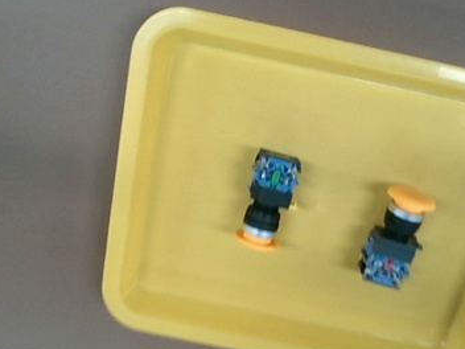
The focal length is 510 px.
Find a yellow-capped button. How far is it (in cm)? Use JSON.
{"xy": [408, 198], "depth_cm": 39.9}
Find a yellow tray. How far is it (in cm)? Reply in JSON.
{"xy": [223, 87], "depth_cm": 40.1}
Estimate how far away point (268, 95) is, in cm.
40.2
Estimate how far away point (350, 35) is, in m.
0.386
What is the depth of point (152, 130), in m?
0.410
